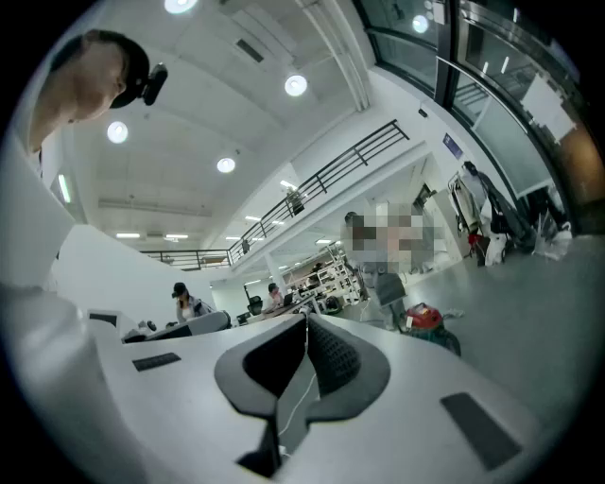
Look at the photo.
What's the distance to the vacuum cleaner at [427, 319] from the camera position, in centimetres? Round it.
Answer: 87 centimetres.
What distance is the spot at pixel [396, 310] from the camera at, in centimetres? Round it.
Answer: 145 centimetres.
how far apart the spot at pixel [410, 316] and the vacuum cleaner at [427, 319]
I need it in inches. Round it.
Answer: 6 inches.
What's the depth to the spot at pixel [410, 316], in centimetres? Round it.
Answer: 100 centimetres.
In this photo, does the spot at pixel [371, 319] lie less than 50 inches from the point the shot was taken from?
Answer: No.
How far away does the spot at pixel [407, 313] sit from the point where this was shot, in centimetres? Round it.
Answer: 109 centimetres.
